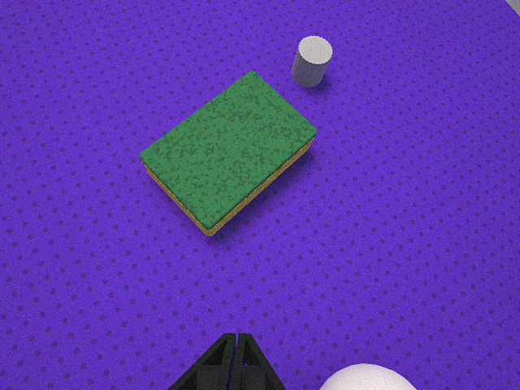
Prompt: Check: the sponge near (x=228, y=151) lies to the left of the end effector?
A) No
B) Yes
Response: B

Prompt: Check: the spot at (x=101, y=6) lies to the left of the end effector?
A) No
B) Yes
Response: B

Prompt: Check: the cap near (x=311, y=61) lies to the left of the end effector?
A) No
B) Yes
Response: A

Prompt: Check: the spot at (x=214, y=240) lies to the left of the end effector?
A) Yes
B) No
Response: A

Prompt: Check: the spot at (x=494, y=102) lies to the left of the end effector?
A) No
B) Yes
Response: A

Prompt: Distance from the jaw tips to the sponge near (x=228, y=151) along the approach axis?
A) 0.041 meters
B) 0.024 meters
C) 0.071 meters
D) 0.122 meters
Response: D

